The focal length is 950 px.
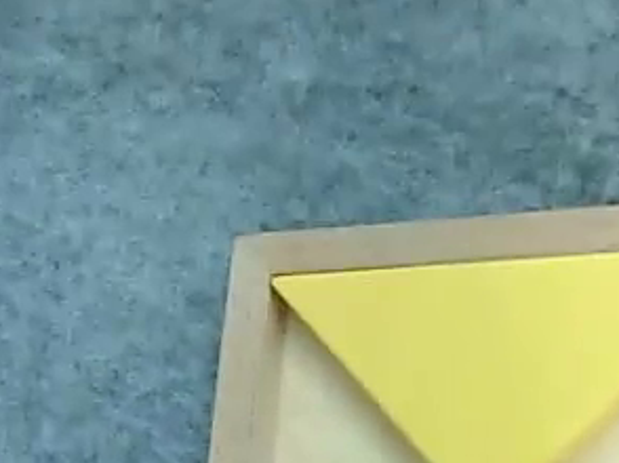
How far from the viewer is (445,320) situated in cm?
17.5

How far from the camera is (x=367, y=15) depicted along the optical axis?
0.219 metres

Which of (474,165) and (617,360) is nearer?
(617,360)

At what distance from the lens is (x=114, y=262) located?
0.228 m

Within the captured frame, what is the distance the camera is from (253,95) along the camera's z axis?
0.226 meters

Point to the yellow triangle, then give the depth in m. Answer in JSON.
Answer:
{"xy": [521, 344], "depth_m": 0.166}

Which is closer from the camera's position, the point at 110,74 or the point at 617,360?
the point at 617,360

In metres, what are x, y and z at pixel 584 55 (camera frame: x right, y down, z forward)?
(0.055, -0.036, 0.191)

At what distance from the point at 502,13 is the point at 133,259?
3.90 inches

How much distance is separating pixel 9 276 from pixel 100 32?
2.58 inches

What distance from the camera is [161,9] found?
0.815 ft

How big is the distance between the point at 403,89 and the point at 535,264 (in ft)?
0.185

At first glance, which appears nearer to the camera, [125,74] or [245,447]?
[245,447]

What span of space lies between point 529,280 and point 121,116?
0.117 metres

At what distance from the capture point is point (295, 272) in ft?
0.640

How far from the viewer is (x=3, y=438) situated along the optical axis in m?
0.225

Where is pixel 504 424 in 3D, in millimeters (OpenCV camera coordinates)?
(34, 34, 163)

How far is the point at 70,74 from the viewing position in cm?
25.5
